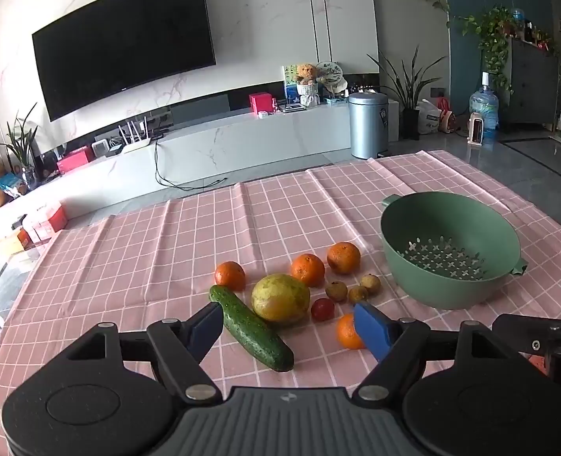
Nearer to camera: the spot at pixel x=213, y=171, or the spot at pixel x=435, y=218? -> The spot at pixel x=435, y=218.
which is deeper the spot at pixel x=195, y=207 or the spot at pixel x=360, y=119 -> The spot at pixel x=360, y=119.
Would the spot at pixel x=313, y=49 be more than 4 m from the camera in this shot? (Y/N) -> N.
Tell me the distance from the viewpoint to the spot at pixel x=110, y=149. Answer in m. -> 1.72 m.
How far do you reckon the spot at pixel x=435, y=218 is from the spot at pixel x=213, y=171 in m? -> 1.57 m.
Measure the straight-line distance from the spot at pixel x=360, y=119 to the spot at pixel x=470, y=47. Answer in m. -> 1.59 m.
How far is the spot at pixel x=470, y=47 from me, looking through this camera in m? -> 1.84 m.
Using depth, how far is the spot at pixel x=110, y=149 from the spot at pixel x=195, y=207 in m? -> 1.54 m.
